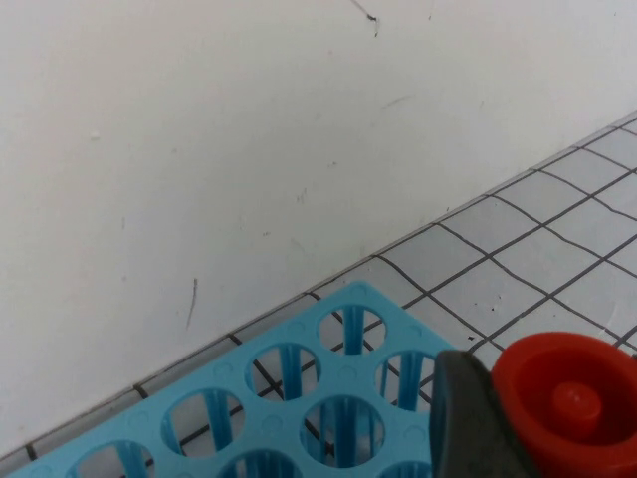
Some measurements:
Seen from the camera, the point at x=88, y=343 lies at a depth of 27.0 centimetres.
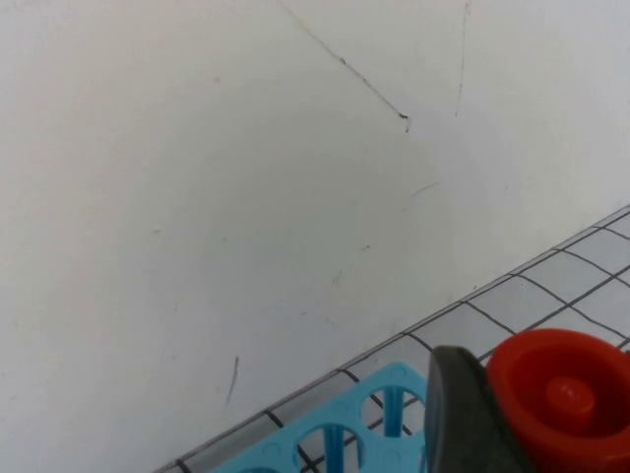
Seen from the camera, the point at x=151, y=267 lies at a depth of 24.8 centimetres.
